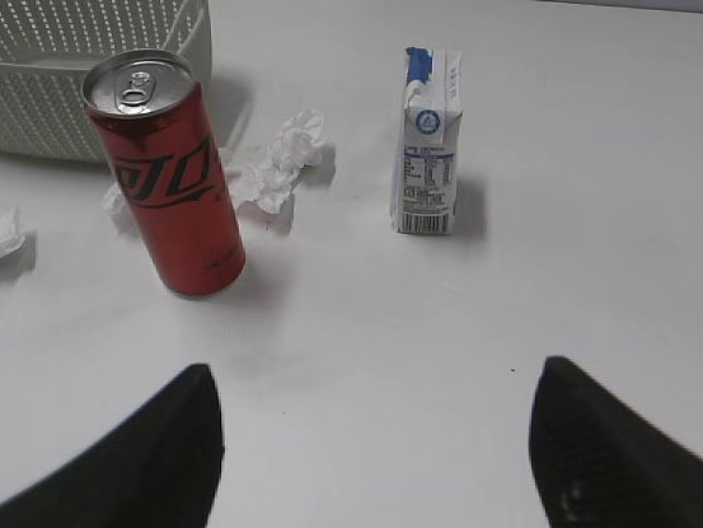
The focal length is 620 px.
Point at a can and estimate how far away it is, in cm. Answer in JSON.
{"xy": [145, 104], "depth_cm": 29.3}
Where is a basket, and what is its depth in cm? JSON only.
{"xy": [37, 45], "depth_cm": 54.7}
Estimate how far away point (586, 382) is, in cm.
10.7
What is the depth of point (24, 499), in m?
0.08
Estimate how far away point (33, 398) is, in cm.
34.7
